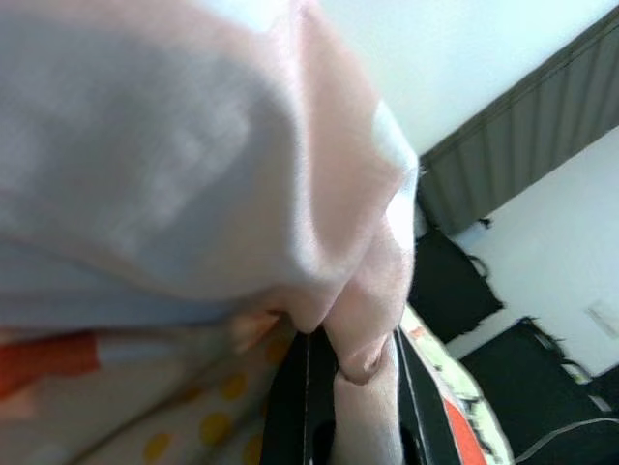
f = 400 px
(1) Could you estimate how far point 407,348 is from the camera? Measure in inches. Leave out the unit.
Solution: 2.9
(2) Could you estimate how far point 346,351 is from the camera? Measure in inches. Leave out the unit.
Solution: 2.9
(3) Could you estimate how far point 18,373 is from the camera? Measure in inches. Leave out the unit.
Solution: 3.0
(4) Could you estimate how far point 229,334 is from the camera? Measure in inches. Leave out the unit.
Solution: 3.6
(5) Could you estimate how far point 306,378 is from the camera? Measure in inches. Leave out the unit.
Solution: 2.9
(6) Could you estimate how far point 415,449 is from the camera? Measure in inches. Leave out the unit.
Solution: 2.7
